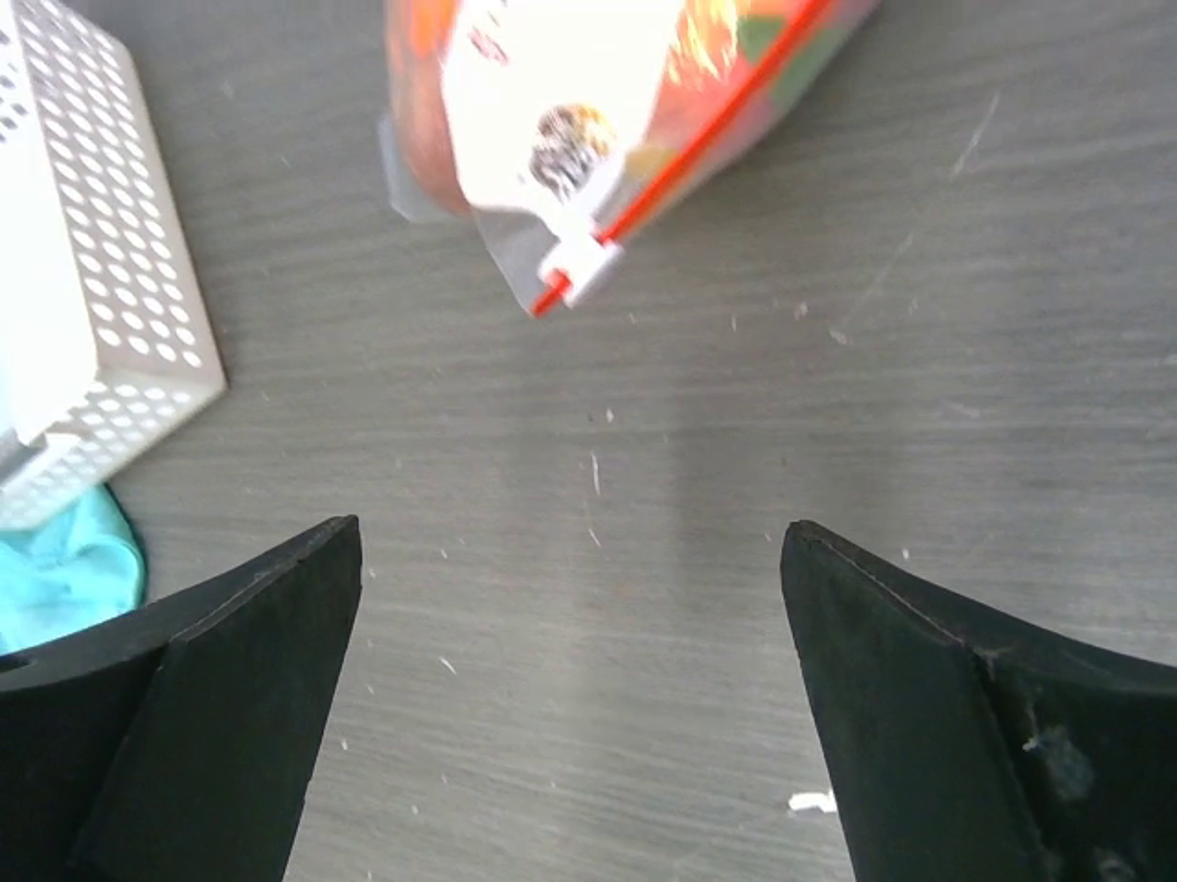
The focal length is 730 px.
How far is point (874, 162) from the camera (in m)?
0.264
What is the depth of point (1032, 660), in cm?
7.4
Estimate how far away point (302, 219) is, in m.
0.395
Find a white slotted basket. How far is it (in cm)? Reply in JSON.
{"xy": [107, 348], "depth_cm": 34.0}
